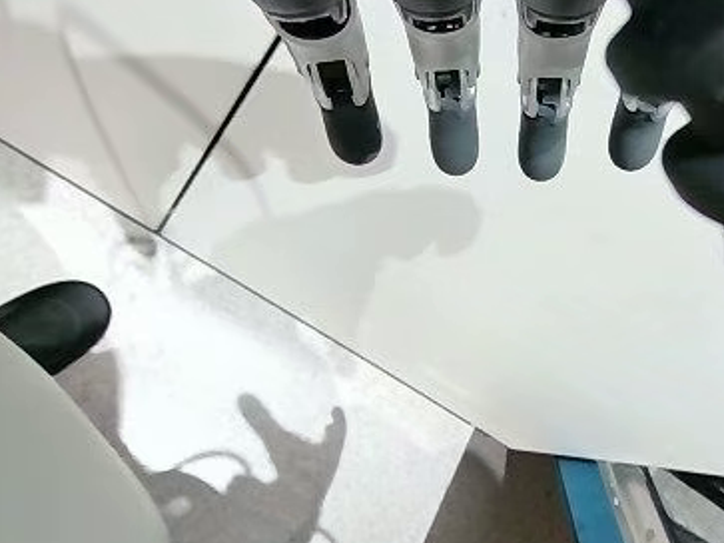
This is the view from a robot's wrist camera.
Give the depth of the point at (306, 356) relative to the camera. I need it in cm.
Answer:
71.9
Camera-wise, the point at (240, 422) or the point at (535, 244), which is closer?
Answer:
point at (535, 244)
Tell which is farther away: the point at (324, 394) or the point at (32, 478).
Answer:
point at (324, 394)
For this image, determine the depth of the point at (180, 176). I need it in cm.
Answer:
52.5
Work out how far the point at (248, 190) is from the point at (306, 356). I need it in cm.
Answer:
27.3
